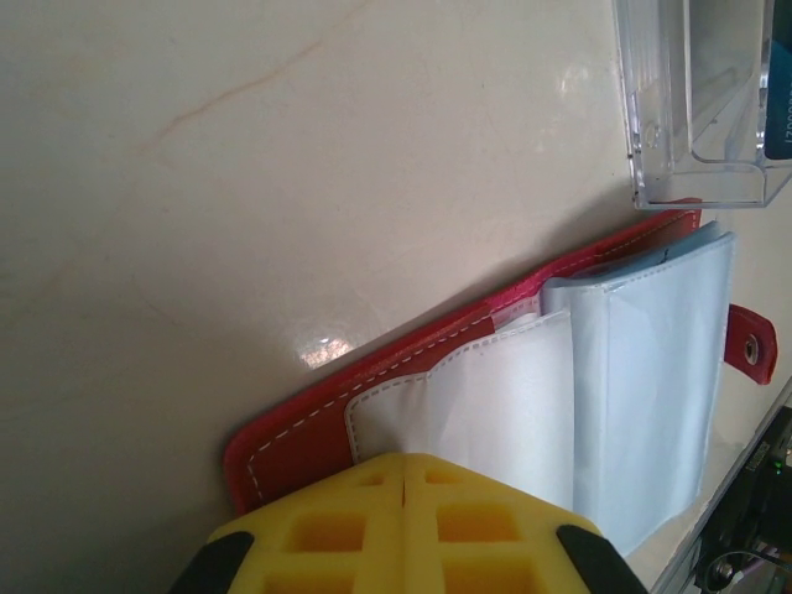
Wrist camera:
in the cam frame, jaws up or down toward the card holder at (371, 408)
up
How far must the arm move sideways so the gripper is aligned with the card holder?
6 mm left
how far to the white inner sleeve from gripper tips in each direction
19 mm right, 7 mm up and 11 mm forward
